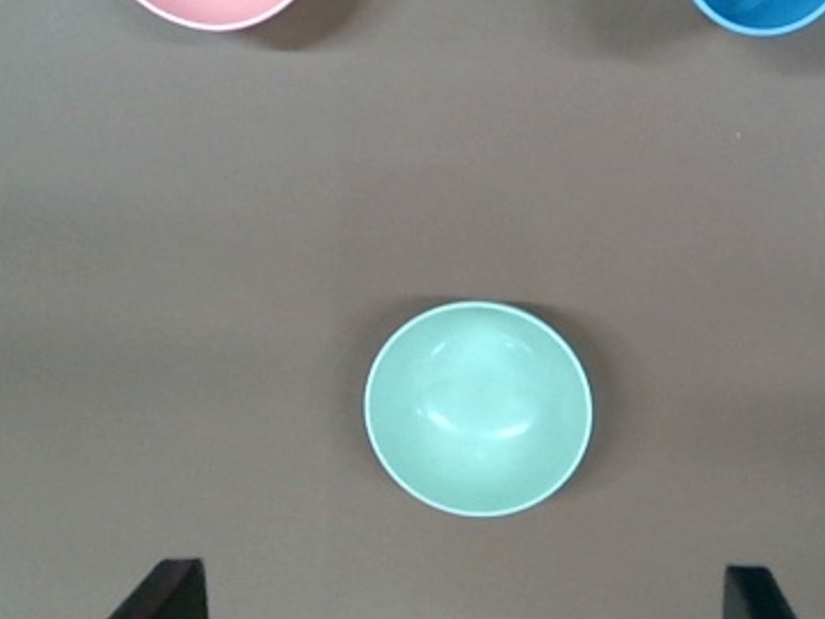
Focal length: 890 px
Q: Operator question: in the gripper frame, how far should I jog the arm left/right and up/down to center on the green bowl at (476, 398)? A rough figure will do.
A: The gripper should go 1 inch left and 3 inches down.
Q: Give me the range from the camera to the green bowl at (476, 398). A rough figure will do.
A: Maybe 23 inches.
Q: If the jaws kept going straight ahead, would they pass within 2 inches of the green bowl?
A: No
